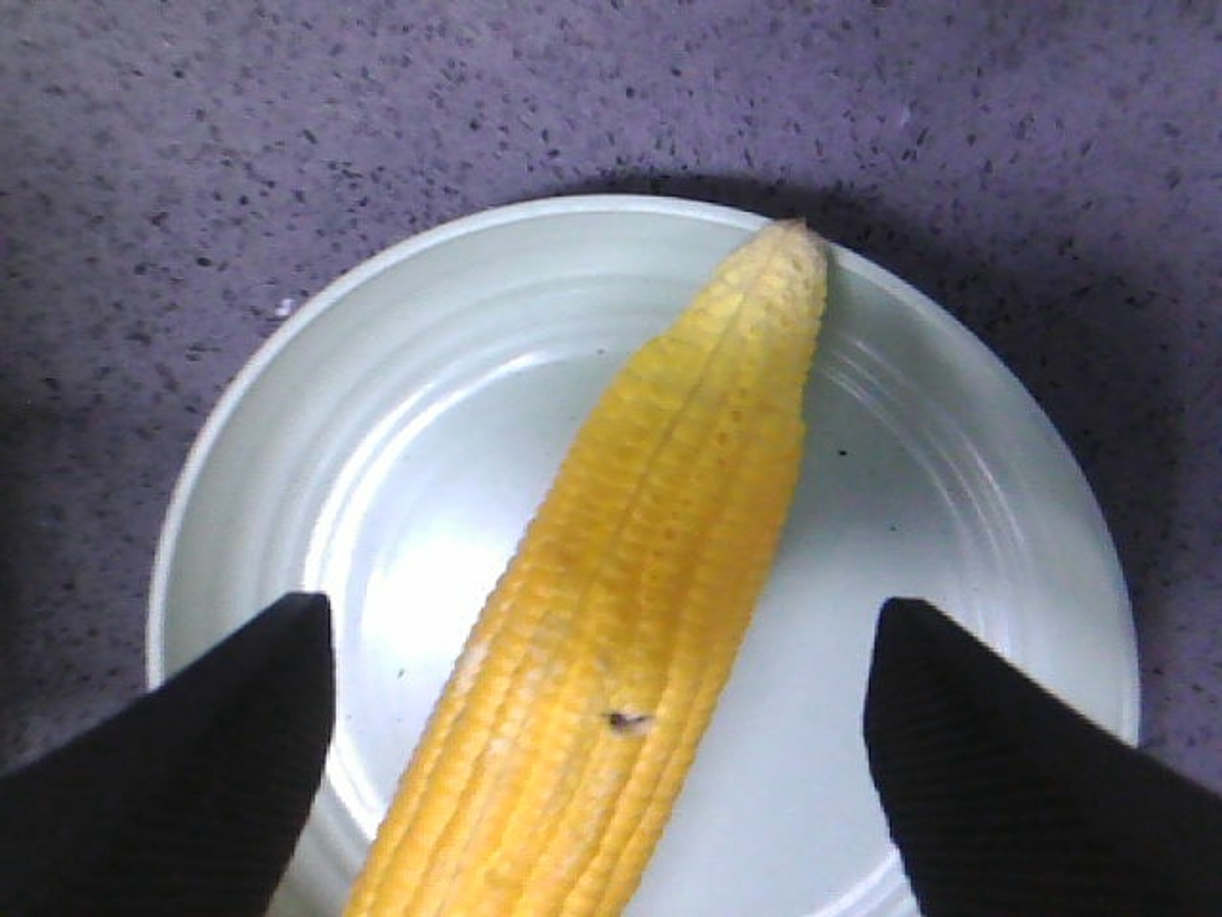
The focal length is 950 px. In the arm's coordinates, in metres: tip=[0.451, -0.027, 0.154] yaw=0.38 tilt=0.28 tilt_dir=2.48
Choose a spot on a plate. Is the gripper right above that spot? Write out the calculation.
Plate: at (382, 440)
Where the gripper would land: (641, 579)
Gap right in the image ≈ -0.061 m
Gap up in the image ≈ 0.016 m
Image right, in the arm's axes = (cos(yaw), sin(yaw)) = (cos(0.38), sin(0.38)) = (0.929, 0.371)
Image up, in the arm's axes = (-sin(yaw), cos(yaw)) = (-0.371, 0.929)
Move = gap right · image right + gap up · image up = -0.061 · (0.929, 0.371) + 0.016 · (-0.371, 0.929) = (-0.063, -0.008) m
New position = tip + move = (0.451, -0.027) + (-0.063, -0.008) = (0.388, -0.035) m
Length of the move = √((-0.063)² + (-0.008)²) = 0.064 m
Lined up (within 0.02 m)? 0.064 ≥ 0.02, so no
